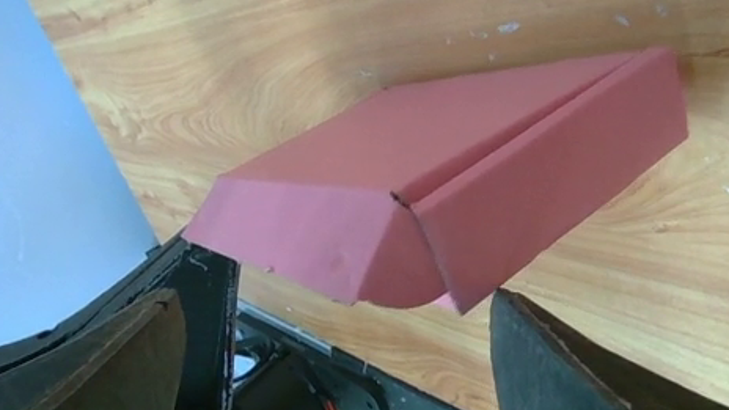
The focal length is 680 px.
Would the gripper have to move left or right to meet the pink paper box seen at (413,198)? I'd say right.
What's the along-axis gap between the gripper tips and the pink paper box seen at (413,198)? About 0.012 m.
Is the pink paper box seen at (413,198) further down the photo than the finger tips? No.
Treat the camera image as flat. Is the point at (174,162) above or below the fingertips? The point at (174,162) appears above the fingertips in the camera image.
